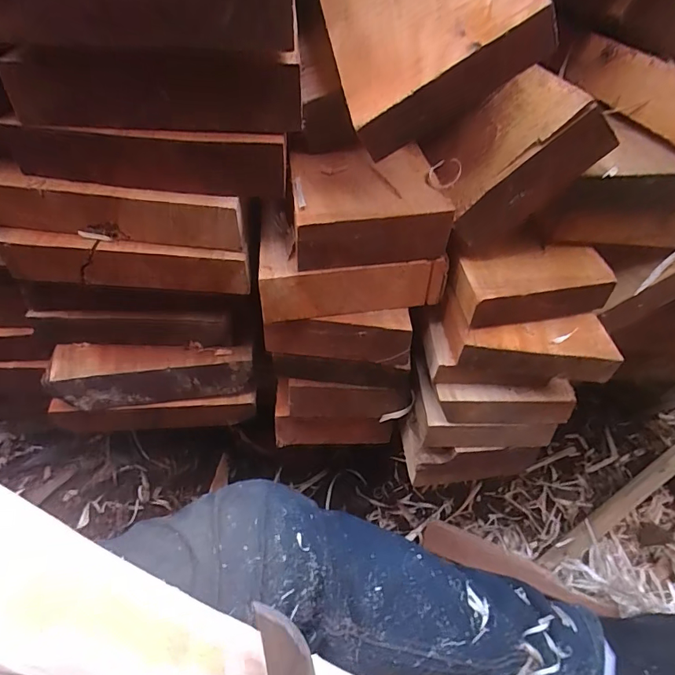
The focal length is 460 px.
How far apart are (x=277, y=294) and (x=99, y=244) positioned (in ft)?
0.49

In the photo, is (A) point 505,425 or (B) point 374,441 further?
(B) point 374,441

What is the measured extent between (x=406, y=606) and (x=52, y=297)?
0.45 m

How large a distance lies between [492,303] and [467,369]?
0.06 metres

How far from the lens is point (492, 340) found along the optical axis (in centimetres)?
36.0

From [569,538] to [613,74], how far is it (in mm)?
579

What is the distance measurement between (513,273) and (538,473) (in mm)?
481

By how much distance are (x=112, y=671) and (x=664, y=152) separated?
0.48 m

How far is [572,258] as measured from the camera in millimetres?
383

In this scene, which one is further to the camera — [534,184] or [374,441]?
[374,441]

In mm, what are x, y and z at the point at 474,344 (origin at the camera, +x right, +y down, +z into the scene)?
(108, 5, 358)

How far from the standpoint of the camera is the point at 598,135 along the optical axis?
1.035 ft

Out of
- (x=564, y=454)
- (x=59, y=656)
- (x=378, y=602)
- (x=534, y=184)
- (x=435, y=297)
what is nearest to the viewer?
(x=59, y=656)

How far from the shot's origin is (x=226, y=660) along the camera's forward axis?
18.3 cm

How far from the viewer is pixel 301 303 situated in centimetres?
36.2

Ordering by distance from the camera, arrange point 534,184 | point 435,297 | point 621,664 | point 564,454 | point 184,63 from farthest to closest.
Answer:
point 564,454, point 621,664, point 435,297, point 534,184, point 184,63

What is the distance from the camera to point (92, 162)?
329mm

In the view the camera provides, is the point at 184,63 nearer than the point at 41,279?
Yes

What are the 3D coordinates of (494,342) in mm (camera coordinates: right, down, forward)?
(123, 4, 358)

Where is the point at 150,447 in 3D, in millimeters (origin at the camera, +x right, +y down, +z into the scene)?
(-269, 159, 658)

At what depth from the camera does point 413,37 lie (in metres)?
0.31

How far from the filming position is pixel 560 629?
18.96 inches

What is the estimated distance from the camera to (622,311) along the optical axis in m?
0.41
